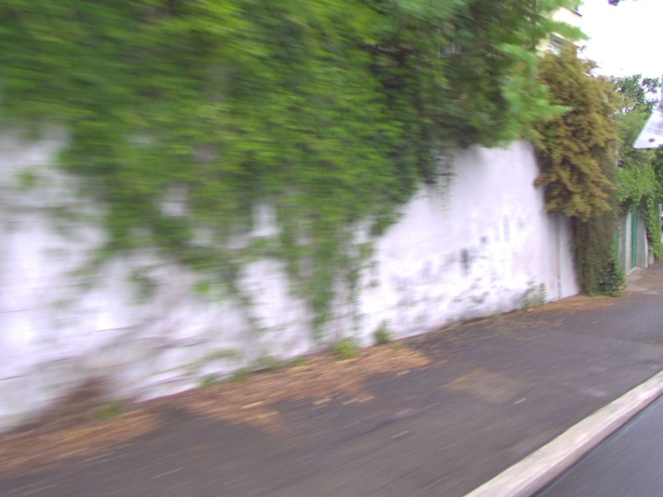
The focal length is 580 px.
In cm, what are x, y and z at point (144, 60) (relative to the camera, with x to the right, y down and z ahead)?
(-129, -125, 389)

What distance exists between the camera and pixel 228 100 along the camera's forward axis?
4481mm

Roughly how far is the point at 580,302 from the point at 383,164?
216 inches

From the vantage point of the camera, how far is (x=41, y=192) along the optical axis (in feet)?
11.7

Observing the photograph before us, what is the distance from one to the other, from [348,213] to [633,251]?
1238 cm

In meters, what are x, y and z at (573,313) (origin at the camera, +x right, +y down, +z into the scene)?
(3.54, 0.91, 8.63)

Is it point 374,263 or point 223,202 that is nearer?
point 223,202

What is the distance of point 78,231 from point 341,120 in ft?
8.82

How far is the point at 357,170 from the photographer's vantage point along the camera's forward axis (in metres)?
5.68

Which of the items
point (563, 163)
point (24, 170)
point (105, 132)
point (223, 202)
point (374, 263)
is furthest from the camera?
point (563, 163)

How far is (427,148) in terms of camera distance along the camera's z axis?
255 inches

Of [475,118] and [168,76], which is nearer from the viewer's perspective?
[168,76]

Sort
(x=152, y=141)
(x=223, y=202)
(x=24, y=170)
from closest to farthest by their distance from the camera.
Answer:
1. (x=24, y=170)
2. (x=152, y=141)
3. (x=223, y=202)

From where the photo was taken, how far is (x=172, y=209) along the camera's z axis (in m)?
4.28

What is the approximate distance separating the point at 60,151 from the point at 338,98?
8.44 feet

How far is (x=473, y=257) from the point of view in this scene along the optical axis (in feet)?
24.9

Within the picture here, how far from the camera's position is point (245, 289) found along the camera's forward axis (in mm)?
4754

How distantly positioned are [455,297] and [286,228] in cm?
299

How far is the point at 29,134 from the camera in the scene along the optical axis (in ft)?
11.5

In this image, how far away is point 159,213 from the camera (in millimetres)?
4128

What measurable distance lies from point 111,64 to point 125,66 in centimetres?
23

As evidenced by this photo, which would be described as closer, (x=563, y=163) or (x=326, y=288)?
(x=326, y=288)

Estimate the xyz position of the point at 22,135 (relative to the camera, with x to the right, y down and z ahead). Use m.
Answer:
(-1.90, -0.66, 3.45)
